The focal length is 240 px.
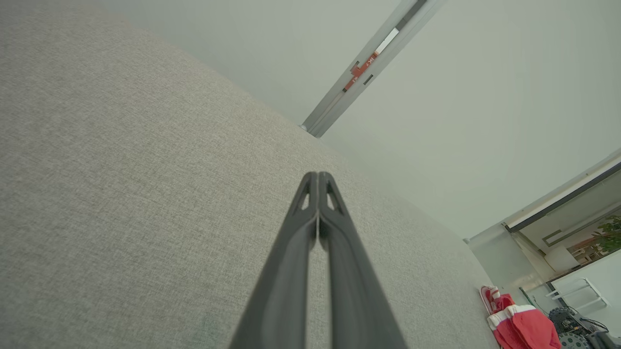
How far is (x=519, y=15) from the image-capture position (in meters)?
0.603

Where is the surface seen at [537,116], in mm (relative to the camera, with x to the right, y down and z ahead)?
(773, -169, 771)

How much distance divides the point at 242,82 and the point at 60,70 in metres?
0.535

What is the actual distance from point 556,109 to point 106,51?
117.9 cm

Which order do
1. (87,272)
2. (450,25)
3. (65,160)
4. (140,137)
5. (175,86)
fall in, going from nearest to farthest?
(87,272) < (65,160) < (140,137) < (175,86) < (450,25)

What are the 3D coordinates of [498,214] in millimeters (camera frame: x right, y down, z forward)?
(861, 226, 1056)

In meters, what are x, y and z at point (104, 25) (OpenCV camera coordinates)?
(-0.276, -0.188, 0.301)

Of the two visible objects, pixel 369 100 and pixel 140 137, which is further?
pixel 369 100

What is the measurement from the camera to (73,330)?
4.77 inches

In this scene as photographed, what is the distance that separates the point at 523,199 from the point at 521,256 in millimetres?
3003

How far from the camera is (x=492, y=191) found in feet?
3.178

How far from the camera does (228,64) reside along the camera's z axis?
27.25 inches

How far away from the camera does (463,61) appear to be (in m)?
0.673

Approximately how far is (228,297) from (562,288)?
432.3cm

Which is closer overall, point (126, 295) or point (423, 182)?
point (126, 295)

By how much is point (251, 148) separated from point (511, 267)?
3297mm

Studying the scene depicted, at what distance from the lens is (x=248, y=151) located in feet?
0.991

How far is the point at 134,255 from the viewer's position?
159 mm

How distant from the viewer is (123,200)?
0.175 m

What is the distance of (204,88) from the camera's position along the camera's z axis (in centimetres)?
34.1

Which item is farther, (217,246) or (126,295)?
(217,246)

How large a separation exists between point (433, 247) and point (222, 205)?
426mm

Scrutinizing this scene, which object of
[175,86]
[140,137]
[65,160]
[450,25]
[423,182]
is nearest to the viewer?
[65,160]
